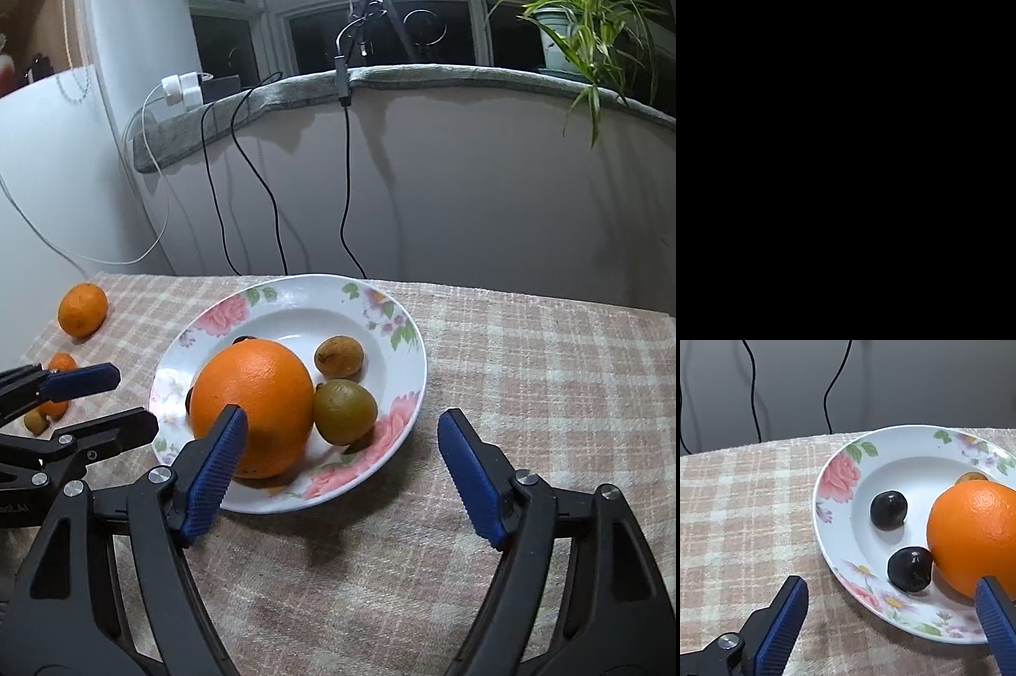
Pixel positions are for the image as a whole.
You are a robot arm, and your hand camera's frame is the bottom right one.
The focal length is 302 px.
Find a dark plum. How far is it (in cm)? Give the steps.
Location: (910, 568)
Endpoints: (907, 592), (911, 546)
Size in pixels = √((911 - 907)² + (592 - 546)²) = 46 px
Physical size ≈ 2.6 cm
Depth = focal length × physical size / size in pixels = 302 × 2.6 / 46 = 17.1 cm
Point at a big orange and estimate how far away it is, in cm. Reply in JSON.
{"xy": [988, 539], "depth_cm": 14.1}
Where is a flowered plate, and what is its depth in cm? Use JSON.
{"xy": [839, 490], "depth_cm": 19.6}
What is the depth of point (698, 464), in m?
0.23
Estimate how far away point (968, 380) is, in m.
0.49
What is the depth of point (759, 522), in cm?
20.0
